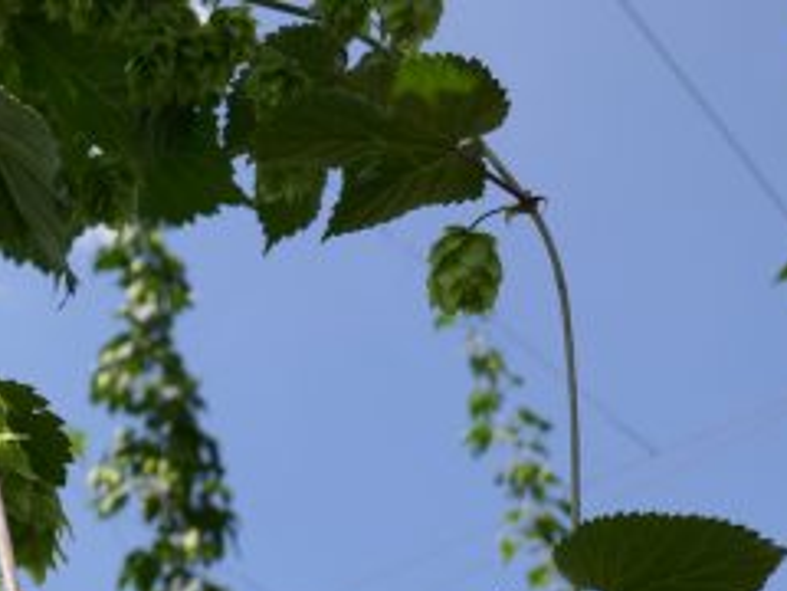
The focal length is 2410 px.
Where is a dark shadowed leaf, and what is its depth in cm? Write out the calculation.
Location: (667, 576)
Opposite edges: (555, 563), (765, 582)
Span in the image = sqrt((765 - 555)^2 + (582 - 563)^2) = 211 px
Physical span ≈ 5.9 cm
Distance = focal length * physical span / span in the image = 2410 * 5.9 / 211 = 67.4 cm
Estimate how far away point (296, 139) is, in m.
0.805
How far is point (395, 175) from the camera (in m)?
0.818
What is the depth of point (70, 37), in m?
0.914
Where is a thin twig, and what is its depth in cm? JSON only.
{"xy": [562, 310], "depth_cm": 74.6}
